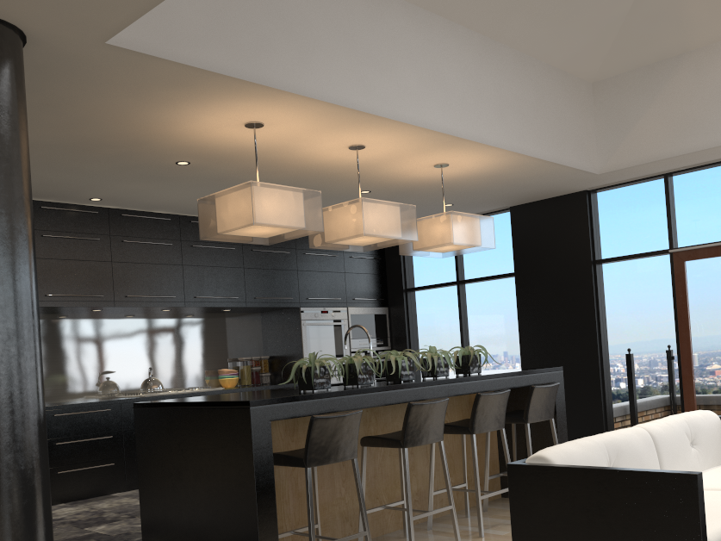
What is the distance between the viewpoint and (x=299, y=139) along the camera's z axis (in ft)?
17.1

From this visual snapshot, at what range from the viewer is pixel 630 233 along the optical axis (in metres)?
7.27

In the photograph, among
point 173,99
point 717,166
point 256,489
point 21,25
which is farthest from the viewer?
point 717,166

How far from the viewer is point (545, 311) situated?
25.4ft

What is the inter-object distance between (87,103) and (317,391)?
6.67 feet

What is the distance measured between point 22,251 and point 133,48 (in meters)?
1.10

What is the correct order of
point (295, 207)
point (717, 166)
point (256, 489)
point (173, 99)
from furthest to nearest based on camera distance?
point (717, 166)
point (295, 207)
point (173, 99)
point (256, 489)

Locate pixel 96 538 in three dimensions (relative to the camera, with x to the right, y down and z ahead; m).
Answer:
(-1.67, 1.69, 4.68)

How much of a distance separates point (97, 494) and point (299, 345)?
269 centimetres

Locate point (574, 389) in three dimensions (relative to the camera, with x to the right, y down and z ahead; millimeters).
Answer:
(2132, 1186, 7479)

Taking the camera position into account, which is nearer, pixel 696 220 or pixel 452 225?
pixel 452 225

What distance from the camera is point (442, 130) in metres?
5.29

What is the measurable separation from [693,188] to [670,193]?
202 mm

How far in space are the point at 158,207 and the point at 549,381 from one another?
3.77m

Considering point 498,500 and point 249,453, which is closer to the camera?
point 249,453

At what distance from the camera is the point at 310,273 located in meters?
8.43

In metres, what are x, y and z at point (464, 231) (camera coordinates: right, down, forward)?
(0.79, -0.29, 5.81)

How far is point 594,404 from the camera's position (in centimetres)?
732

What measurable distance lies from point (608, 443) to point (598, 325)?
408cm

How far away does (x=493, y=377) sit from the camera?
5338 mm

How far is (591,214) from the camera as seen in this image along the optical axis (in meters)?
7.50

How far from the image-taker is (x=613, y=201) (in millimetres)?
7407

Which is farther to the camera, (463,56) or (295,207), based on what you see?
(463,56)
